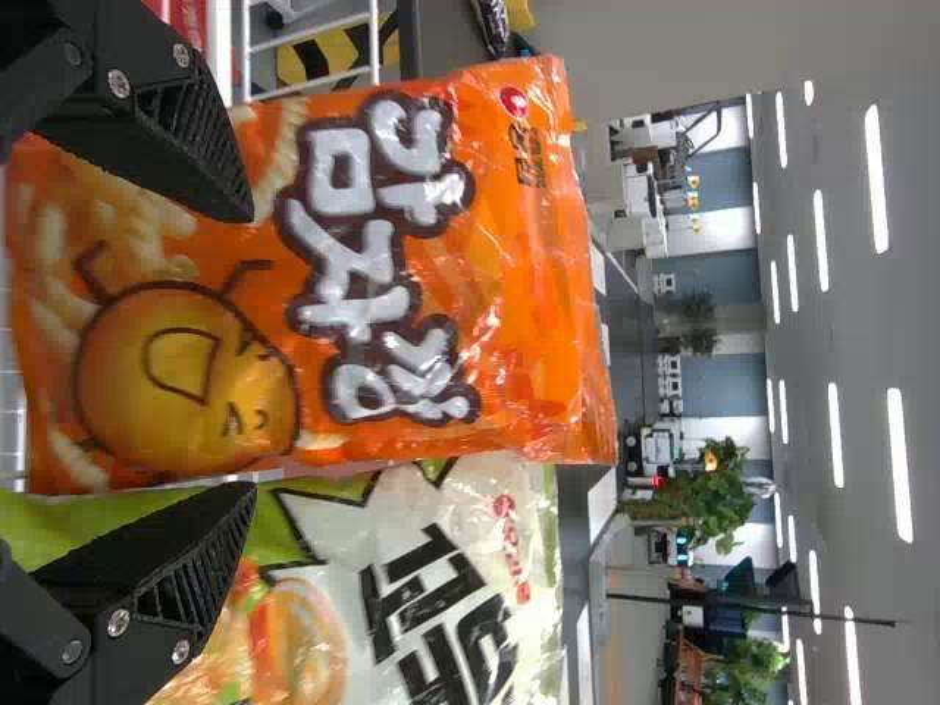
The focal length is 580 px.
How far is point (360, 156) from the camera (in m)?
0.202
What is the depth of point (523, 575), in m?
0.232
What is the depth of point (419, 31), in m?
0.990
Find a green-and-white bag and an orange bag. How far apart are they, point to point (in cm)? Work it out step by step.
Green-and-white bag: pixel (472, 586), depth ~ 21.9 cm
Orange bag: pixel (426, 266), depth ~ 20.2 cm
Gap in the image plane ~ 12.0 cm
Depth gap = 21.9 - 20.2 = 1.7 cm
Total distance = sqrt(gap in the image plane**2 + depth gap**2) = sqrt(12.0**2 + 1.7**2) = 12.1 cm
